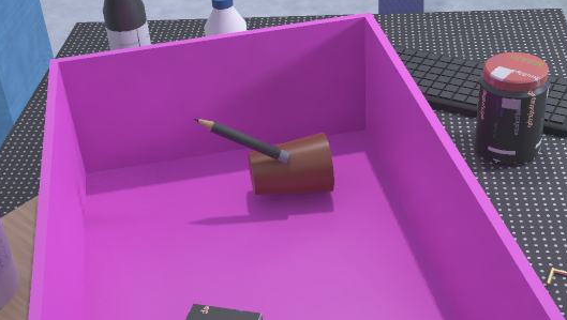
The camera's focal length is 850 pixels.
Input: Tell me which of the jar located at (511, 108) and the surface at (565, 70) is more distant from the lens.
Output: The surface at (565, 70)
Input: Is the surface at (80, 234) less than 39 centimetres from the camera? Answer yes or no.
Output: No
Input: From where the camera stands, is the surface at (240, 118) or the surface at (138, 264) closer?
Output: The surface at (138, 264)
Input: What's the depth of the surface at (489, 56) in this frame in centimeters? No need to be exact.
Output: 131 centimetres
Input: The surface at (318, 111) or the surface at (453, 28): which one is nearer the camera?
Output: The surface at (318, 111)
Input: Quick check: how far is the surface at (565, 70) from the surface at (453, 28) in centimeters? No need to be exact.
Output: 21 centimetres
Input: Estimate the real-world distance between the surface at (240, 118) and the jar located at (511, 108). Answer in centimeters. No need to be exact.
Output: 34 centimetres
